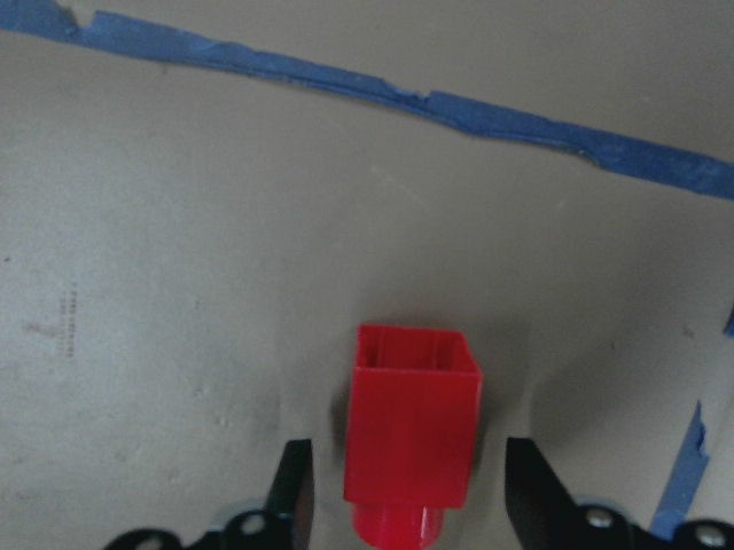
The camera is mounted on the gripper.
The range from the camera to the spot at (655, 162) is 14 centimetres.
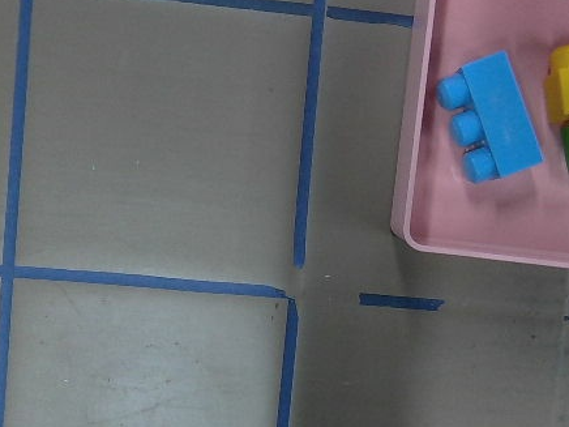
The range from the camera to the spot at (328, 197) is 52 centimetres.
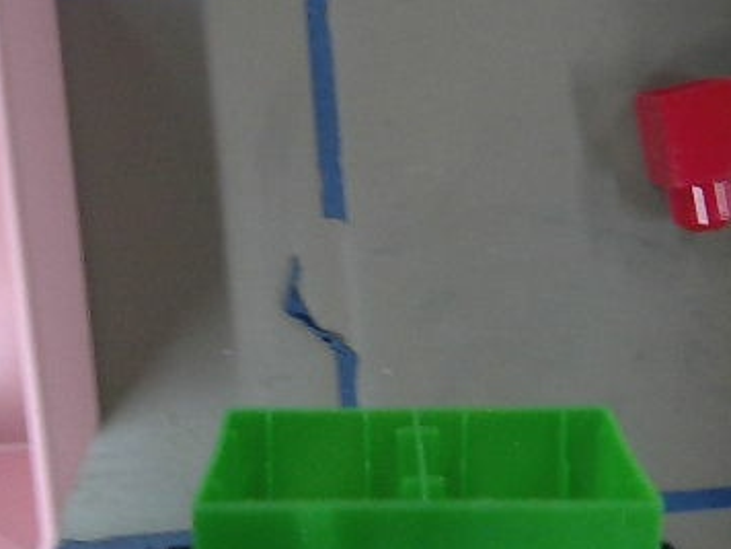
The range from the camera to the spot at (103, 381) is 38 centimetres.
